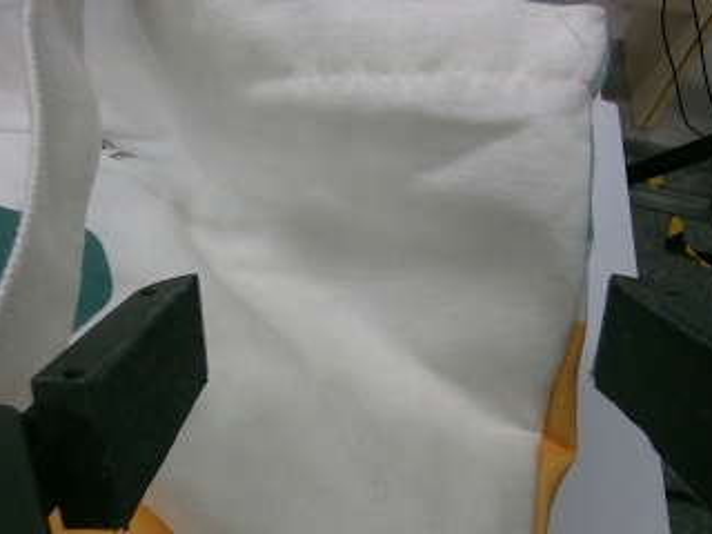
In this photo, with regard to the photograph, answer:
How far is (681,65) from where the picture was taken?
4.267 ft

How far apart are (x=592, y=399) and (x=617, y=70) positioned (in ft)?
5.551

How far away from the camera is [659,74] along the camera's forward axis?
1362 mm

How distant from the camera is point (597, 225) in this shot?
291 millimetres

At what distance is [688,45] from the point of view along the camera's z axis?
4.220ft

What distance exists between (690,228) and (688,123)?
1.473 ft

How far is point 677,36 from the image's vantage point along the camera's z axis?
1316mm

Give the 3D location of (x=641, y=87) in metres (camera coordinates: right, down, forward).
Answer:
(0.854, -0.536, 1.427)

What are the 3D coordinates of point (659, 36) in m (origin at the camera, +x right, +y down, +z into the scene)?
(0.885, -0.671, 1.389)

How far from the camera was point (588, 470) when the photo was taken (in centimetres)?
20.1

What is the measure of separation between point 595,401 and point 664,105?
147.4 cm

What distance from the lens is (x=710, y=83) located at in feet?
4.889

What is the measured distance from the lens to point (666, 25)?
1.352 m

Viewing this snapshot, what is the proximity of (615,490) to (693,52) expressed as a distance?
4.949 ft
